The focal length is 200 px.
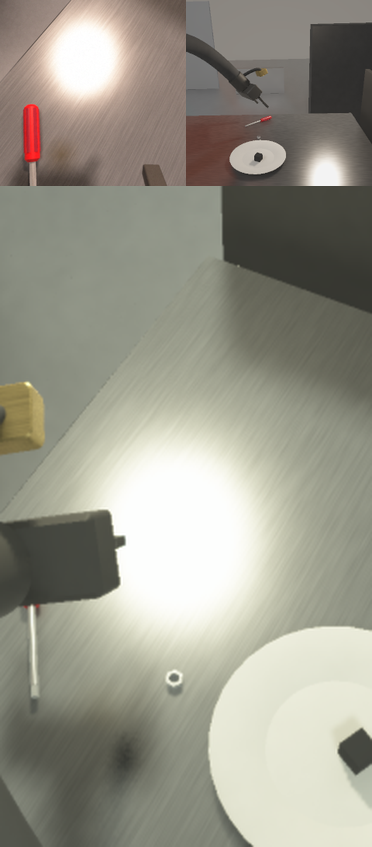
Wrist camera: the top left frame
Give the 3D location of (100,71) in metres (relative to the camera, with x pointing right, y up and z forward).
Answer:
(0.011, 0.029, 0.266)

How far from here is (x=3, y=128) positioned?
228 mm

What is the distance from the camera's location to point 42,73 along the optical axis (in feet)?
0.832

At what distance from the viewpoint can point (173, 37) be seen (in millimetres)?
301

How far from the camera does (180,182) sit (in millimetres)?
239

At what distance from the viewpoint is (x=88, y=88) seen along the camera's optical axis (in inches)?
10.10

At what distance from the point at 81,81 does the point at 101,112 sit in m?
0.049

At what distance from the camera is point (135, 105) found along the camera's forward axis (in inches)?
10.22

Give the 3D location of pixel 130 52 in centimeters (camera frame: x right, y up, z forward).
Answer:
(5.4, 5.7, 28.1)

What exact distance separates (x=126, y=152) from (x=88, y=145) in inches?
1.86

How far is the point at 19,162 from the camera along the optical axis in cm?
22.0

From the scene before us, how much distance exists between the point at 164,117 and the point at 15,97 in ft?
0.626

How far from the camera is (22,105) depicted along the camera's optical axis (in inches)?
9.38

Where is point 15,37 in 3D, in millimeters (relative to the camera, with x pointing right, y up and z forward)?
(-367, 264, 954)

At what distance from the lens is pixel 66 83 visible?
25.4cm
